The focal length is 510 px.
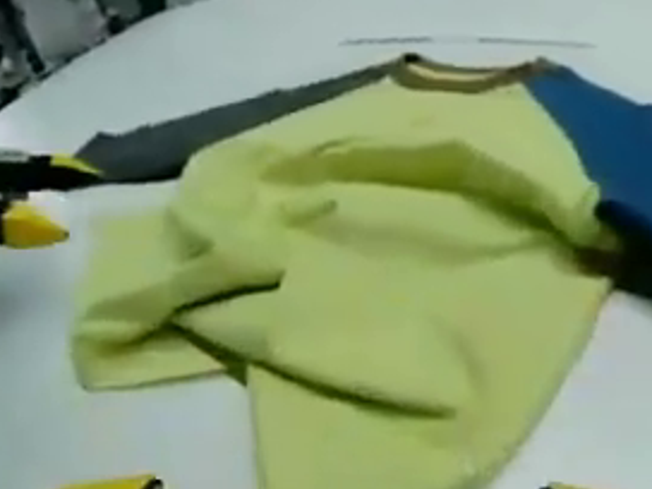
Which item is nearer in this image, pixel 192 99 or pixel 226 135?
pixel 226 135

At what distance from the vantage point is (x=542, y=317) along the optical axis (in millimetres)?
181

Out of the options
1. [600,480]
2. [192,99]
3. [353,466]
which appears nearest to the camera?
[600,480]

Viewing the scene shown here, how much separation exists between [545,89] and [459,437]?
0.257m

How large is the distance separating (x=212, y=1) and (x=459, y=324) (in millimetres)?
1536

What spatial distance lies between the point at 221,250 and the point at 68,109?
84.2cm

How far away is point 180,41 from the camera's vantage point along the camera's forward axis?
979mm

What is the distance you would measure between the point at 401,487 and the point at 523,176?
0.146 m

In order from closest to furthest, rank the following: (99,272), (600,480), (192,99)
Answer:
(600,480) < (99,272) < (192,99)

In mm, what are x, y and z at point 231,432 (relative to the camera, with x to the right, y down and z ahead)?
(-38, 75, 191)

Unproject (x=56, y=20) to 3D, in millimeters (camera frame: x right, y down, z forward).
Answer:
(-2860, -2377, 4464)

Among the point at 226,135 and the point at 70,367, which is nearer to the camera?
the point at 70,367

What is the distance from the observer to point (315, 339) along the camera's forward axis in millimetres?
208

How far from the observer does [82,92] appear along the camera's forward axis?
98.4 cm

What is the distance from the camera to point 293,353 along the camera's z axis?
7.94 inches

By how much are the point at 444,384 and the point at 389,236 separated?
9.5 centimetres

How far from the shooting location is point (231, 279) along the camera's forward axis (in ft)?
0.769

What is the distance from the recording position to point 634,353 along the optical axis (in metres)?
0.157

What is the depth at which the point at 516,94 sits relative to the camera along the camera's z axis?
0.324m

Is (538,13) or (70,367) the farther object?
(538,13)

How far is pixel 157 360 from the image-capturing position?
23.7 cm

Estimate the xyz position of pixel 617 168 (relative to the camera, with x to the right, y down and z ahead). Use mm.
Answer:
(150, -39, 230)

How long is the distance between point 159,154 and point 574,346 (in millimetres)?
401
